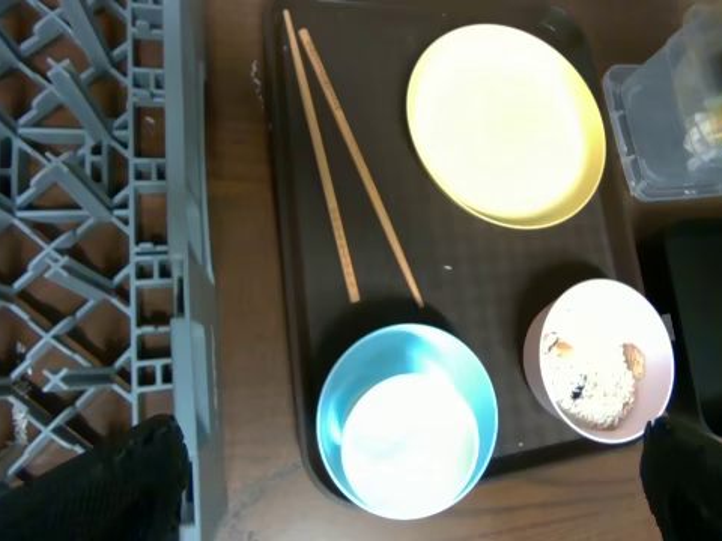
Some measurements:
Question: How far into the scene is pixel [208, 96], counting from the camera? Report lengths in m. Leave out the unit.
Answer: 0.375

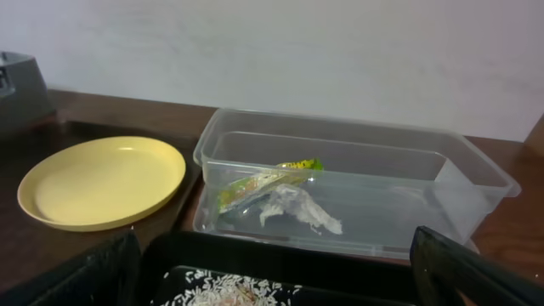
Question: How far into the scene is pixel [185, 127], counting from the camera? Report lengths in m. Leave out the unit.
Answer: 0.520

